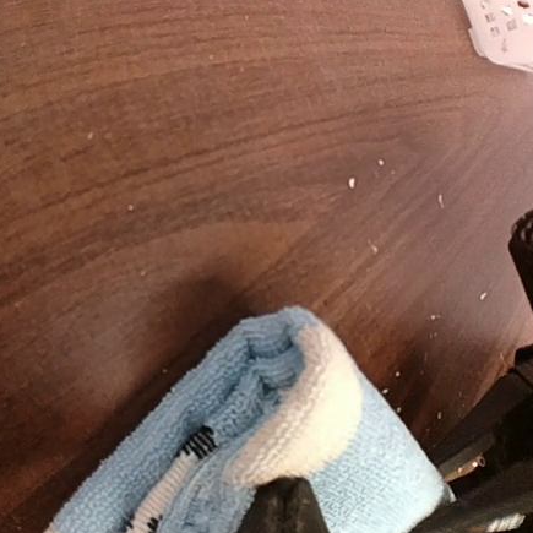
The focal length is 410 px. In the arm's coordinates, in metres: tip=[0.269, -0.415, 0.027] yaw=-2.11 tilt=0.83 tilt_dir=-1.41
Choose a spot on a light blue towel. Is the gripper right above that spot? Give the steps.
Light blue towel: at (199, 449)
Where the gripper would land: (237, 473)
Error right in the picture ≈ -0.018 m
Error up in the picture ≈ 0.015 m
Picture right, in the arm's axes = (cos(yaw), sin(yaw)) = (cos(-2.11), sin(-2.11)) = (-0.513, -0.858)
Picture up, in the arm's axes = (-sin(yaw), cos(yaw)) = (0.858, -0.513)
Move = error right * picture right + error up * picture up = -0.018 * (-0.513, -0.858) + 0.015 * (0.858, -0.513) = (0.022, 0.008) m
New position = tip + move = (0.269, -0.415) + (0.022, 0.008) = (0.291, -0.407) m
Distance to move = sqrt(0.022^2 + 0.008^2) = 0.023 m
Lined up (within 0.02 m)? 0.023 >= 0.02, so no
